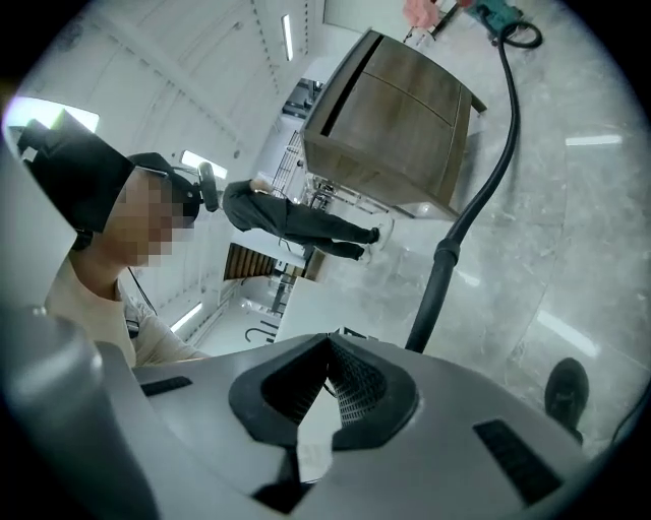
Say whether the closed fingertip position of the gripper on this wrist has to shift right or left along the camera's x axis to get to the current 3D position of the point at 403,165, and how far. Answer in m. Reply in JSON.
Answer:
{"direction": "right", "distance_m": 0.279}

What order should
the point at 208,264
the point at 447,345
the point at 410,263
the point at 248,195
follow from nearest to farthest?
1. the point at 447,345
2. the point at 410,263
3. the point at 248,195
4. the point at 208,264

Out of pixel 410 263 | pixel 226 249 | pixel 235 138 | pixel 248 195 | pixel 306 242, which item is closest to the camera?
pixel 410 263

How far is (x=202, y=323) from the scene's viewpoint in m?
3.364

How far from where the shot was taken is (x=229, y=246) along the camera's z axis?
3977 millimetres

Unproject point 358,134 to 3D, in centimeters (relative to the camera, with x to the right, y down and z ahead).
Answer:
(10.6, -42.7, 43.6)

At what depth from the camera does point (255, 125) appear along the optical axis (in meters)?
2.755

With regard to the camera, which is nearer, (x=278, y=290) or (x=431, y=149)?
(x=431, y=149)

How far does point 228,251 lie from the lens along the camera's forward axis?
4010 millimetres

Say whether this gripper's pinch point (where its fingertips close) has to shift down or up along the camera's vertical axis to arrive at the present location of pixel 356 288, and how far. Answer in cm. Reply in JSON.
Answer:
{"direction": "down", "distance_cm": 21.8}

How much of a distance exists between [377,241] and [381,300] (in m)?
0.470

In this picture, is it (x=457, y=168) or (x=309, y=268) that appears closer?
(x=457, y=168)

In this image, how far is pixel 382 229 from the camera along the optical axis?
46.59 inches

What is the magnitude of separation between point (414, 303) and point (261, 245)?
413.6 cm

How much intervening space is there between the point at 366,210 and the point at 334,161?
1214 mm

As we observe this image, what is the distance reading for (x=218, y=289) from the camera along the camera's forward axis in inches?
158.11

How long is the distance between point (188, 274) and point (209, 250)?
29.64 inches

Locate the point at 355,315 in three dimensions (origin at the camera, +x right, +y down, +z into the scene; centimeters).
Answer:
(20.5, 40.6, 108.5)

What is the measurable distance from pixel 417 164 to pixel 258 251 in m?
4.218

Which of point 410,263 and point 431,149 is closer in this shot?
point 431,149

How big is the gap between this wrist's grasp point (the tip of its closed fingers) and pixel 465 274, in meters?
0.657

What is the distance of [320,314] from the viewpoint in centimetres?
94.3

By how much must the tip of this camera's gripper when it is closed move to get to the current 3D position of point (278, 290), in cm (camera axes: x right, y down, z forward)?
(-119.3, 70.6, 352.6)

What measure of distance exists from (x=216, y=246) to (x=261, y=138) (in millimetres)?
3053

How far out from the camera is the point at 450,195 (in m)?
0.508

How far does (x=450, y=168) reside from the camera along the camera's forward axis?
0.481m

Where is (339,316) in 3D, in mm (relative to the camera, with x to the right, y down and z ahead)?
(78, 375, 990)
